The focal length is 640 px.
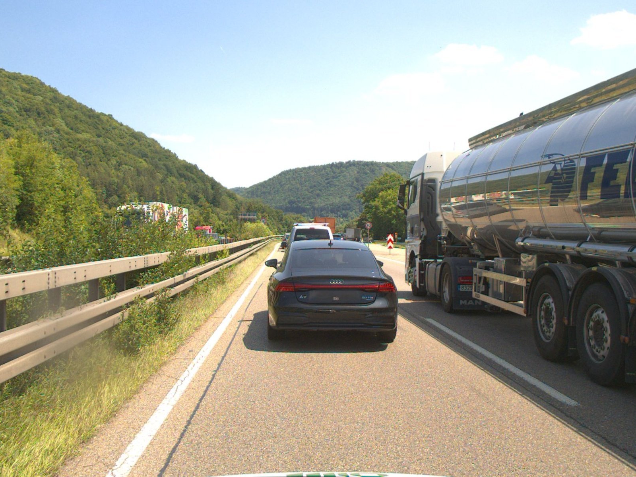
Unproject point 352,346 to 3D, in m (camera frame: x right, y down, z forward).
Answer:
(0.46, 1.37, 8.59)

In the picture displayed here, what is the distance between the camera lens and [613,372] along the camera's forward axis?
260 inches

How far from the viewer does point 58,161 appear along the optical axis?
69.4m

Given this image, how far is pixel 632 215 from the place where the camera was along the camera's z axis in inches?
264

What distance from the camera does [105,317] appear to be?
278 inches

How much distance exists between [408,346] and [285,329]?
1666mm

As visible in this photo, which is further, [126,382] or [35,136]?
[35,136]

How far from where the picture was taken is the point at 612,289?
6644 millimetres

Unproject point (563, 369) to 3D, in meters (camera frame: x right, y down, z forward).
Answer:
(2.76, 1.41, 7.30)

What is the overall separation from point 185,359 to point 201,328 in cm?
245

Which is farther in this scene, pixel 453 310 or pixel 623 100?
pixel 453 310

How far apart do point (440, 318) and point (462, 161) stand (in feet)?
10.5

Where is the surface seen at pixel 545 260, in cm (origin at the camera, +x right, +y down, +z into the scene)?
(318, 29, 903)

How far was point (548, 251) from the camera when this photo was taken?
30.3 feet

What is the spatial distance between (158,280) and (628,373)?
7279mm

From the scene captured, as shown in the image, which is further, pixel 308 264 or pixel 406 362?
pixel 308 264

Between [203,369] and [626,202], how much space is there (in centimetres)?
480

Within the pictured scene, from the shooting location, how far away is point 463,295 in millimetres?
12235

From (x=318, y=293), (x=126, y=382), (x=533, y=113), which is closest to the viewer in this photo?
(x=126, y=382)

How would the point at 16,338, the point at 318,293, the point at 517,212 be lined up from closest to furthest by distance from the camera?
the point at 16,338
the point at 318,293
the point at 517,212

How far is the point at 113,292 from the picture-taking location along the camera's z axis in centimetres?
891

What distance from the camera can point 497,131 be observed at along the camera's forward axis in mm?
12592

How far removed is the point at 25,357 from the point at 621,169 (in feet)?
19.4
